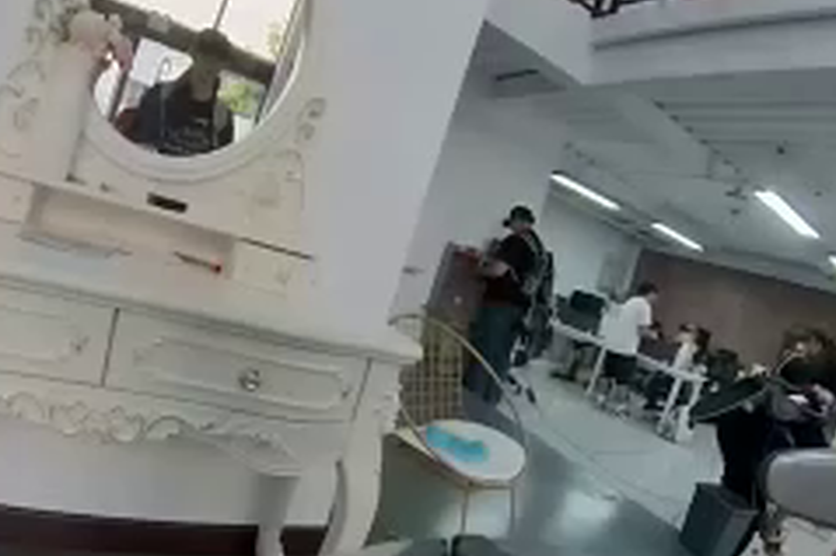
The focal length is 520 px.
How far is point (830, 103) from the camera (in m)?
2.89
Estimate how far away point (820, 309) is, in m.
5.28
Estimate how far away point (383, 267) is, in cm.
131.3
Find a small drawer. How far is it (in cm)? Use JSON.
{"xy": [187, 361], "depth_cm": 70.2}
